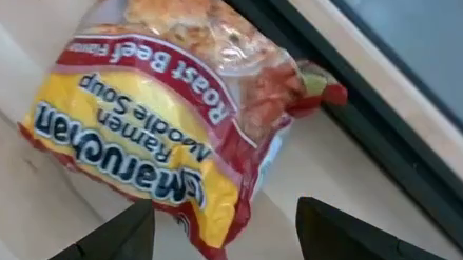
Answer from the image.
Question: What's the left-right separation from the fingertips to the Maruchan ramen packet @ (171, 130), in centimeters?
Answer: Measured left/right from the fingertips, the Maruchan ramen packet @ (171, 130) sits 2.3 cm to the left.

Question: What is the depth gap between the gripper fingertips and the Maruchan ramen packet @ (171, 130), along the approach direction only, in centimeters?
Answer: The forward offset of the Maruchan ramen packet @ (171, 130) from the gripper's fingertips along the tool axis is 4.2 cm.

